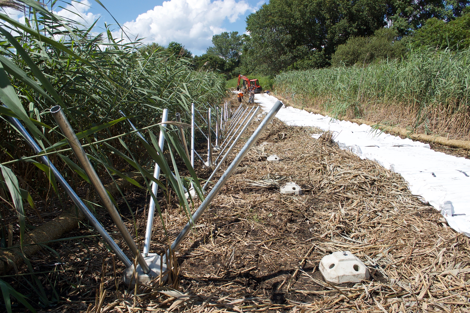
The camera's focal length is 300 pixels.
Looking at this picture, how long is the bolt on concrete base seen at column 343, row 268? Maybe 1 foot.
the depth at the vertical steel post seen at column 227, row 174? Somewhere near 6 feet.
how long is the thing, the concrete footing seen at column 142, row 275 My estimate is 1 foot.
